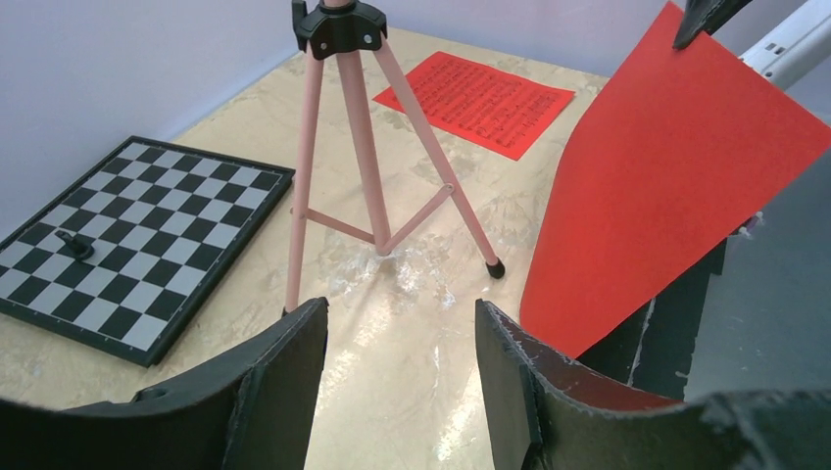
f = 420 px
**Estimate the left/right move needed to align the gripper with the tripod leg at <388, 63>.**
left 1.7 centimetres

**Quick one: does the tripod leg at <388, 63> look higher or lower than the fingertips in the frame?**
higher

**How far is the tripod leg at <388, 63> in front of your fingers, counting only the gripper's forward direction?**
23.0 centimetres

